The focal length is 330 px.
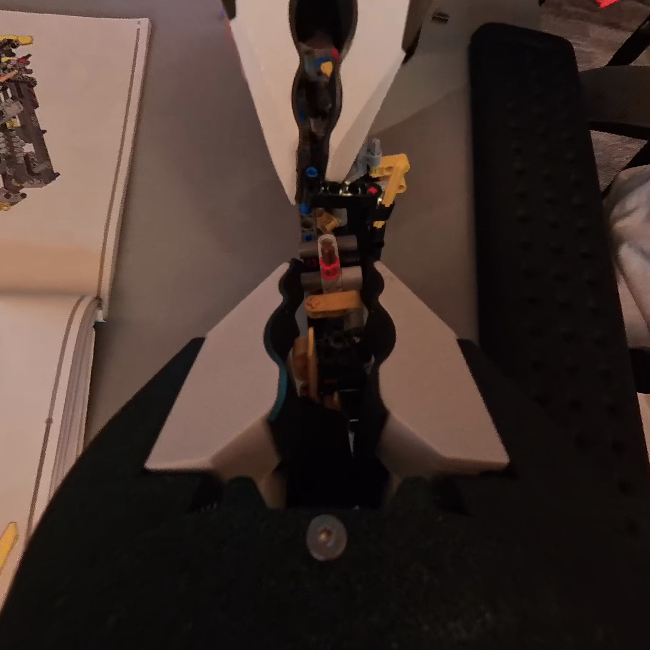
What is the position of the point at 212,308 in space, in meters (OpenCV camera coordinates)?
(-0.075, -0.012, 0.223)

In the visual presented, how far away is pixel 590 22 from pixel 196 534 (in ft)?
7.29

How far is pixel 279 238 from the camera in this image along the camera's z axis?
24.0 cm

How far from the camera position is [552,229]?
237 millimetres

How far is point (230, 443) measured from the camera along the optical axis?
68 millimetres

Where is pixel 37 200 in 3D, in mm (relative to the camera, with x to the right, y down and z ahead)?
(-197, -86, 227)

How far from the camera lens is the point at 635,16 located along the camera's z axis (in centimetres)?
137.6

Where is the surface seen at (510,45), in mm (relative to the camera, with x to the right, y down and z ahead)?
(172, -261, 289)

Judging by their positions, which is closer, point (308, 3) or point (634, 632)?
point (634, 632)

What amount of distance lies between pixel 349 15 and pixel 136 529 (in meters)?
0.16

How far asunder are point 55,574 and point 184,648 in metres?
0.03

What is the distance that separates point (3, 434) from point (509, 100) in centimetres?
42.1

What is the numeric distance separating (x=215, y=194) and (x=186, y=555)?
0.792 feet

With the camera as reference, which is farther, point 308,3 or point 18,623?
point 308,3

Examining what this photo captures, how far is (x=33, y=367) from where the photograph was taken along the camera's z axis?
188 millimetres

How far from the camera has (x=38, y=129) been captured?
0.24 metres

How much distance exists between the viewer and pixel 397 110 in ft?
0.92

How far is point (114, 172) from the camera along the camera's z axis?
238mm

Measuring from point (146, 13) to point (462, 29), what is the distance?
302mm

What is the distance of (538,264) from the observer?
22.8 centimetres
